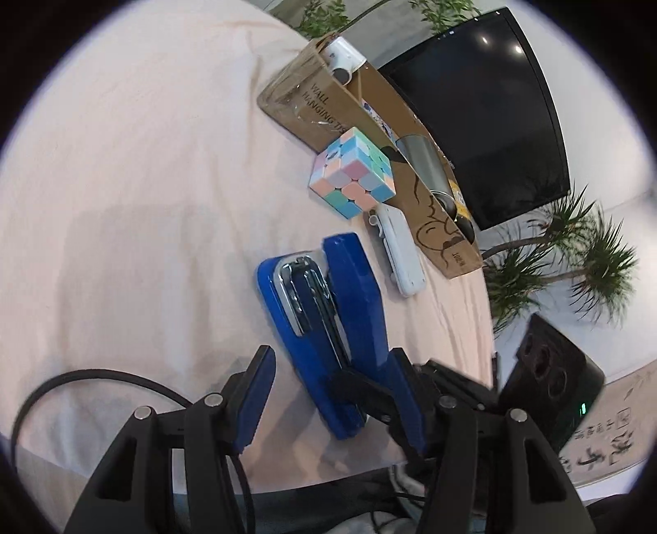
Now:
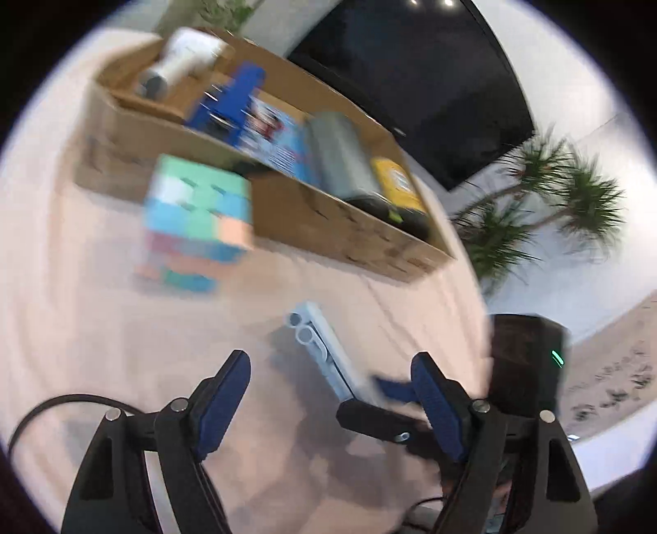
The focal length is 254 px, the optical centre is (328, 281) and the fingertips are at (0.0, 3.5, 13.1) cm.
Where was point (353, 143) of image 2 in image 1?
[435, 160]
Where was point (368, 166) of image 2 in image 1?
[444, 180]
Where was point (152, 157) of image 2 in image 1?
[339, 119]
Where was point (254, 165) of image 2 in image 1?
[395, 151]
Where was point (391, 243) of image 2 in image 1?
[448, 236]
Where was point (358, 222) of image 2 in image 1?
[435, 212]
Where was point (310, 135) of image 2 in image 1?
[407, 147]
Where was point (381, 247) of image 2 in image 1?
[441, 238]
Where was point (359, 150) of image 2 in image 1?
[439, 168]
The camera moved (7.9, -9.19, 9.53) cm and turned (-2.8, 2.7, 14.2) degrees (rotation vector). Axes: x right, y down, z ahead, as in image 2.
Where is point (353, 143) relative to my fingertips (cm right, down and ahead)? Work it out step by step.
Match in image 1: (435, 160)
Lens distortion: too large to triangulate
Depth ≈ 27.7 cm
Right of the camera ≈ 3.1 cm
Down from the camera ≈ -17.0 cm
From the fingertips = (right, down, depth) − fingertips = (3.1, -17.0, 27.7) − (0.0, 3.5, 13.1) = (3.1, -20.5, 14.6) cm
Between the fingers? no
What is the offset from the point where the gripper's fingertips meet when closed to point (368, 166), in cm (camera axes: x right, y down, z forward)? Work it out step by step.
Match in image 1: (444, 180)
Lens distortion: too large to triangulate
Depth ≈ 27.3 cm
Right of the camera ≈ 4.8 cm
Down from the camera ≈ -13.5 cm
From the fingertips = (right, down, depth) − fingertips = (4.8, -13.5, 27.3) − (0.0, 3.5, 13.1) = (4.8, -17.0, 14.2) cm
Between the fingers? no
